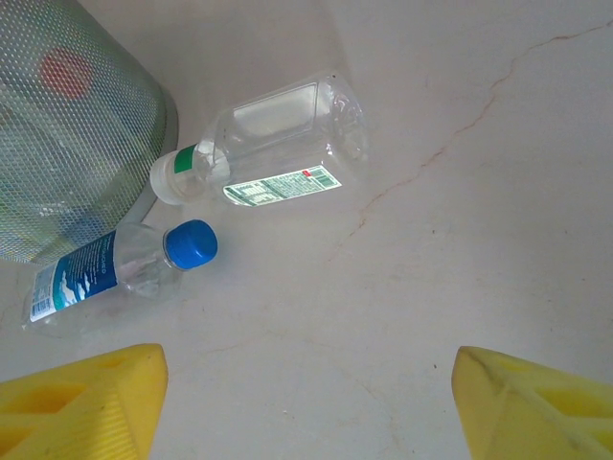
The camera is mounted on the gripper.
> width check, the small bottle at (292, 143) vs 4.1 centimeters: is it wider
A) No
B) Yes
B)
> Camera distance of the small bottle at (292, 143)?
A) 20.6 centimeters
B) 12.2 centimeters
A)
